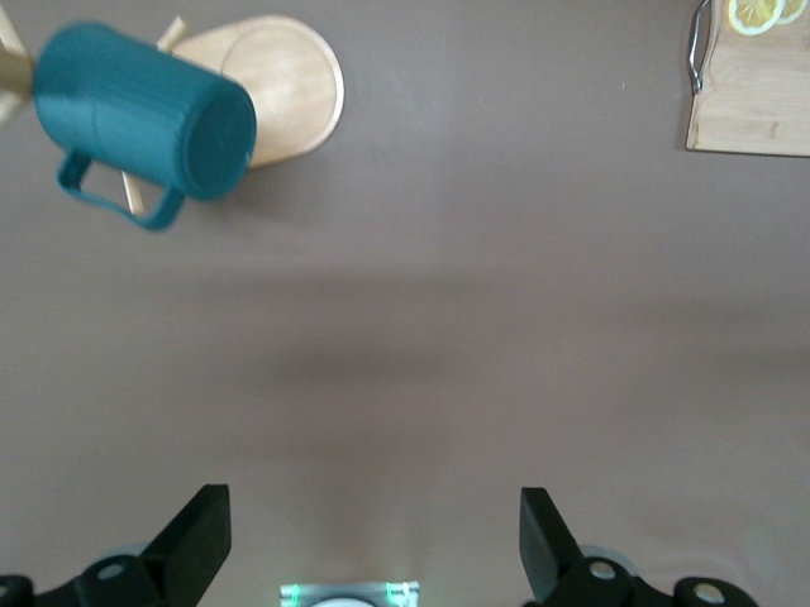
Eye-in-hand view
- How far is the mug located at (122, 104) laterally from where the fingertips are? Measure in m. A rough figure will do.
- Left: 0.15 m.
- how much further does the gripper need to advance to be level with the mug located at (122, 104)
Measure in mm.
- 117 mm.
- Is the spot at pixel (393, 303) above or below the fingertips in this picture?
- Above.
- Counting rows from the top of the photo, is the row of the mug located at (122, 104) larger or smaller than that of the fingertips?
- Smaller.
